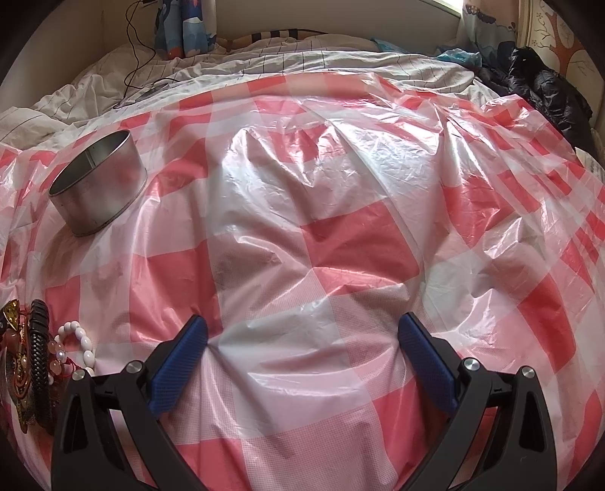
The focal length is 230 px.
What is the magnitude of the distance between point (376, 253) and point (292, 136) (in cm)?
13.3

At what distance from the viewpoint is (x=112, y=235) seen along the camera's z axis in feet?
0.410

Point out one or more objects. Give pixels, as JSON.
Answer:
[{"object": "metal tin", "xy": [99, 185]}]

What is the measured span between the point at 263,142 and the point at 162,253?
4.72 inches

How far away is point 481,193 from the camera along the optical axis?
0.466ft

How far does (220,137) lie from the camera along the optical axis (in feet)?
0.584

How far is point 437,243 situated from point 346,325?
0.078 metres

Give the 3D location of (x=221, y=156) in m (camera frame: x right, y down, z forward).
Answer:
(-0.062, -0.072, 0.155)

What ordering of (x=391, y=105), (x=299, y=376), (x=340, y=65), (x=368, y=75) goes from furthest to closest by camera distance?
(x=340, y=65)
(x=368, y=75)
(x=391, y=105)
(x=299, y=376)

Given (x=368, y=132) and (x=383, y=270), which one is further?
(x=368, y=132)

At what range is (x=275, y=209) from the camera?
0.446 ft

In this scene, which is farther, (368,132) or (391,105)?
(391,105)

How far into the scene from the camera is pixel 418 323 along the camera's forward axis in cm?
9.1

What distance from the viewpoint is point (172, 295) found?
4.13 inches

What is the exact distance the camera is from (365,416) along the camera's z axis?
0.074m

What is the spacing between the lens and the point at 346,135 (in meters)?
0.186

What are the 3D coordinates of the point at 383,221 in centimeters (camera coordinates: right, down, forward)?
(4.7, -1.9, 13.1)

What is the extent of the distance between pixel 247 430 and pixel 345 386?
0.142 feet
